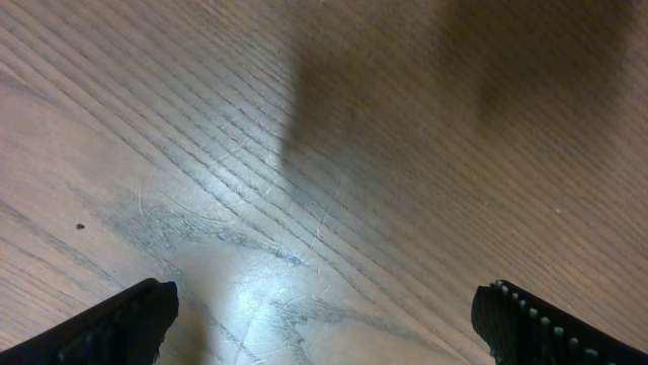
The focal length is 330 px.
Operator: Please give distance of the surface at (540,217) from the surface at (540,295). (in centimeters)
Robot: 4.7 cm.
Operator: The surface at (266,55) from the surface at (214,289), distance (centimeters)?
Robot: 12.7 cm.
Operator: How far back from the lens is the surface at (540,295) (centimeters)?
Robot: 17.7 cm.
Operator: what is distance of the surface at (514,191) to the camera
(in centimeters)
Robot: 16.1 cm.
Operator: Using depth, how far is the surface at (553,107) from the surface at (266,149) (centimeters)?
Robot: 13.4 cm.
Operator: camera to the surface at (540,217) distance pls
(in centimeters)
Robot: 16.4 cm.
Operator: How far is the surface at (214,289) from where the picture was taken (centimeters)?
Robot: 18.3 cm.
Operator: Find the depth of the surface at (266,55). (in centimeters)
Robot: 14.6 cm.
